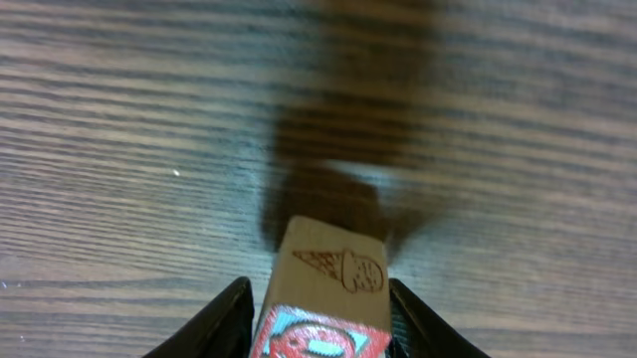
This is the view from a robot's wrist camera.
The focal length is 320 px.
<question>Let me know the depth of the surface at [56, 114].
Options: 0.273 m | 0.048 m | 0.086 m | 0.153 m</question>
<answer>0.086 m</answer>
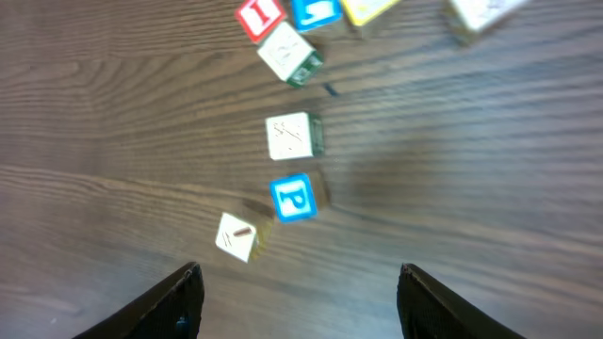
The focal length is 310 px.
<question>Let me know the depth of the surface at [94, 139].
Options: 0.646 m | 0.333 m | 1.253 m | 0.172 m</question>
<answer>0.333 m</answer>
